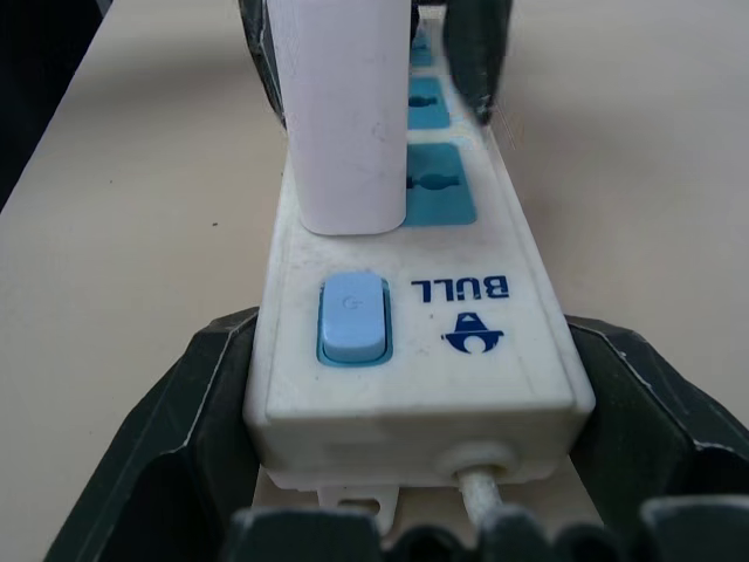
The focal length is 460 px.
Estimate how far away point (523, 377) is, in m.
0.071
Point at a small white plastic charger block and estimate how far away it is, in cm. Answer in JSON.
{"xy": [342, 69], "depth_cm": 7.2}
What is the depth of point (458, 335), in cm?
7.7
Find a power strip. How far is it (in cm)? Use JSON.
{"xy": [435, 368], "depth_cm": 7.3}
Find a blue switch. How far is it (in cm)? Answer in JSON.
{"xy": [352, 310], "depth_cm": 7.8}
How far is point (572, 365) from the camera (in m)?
0.073
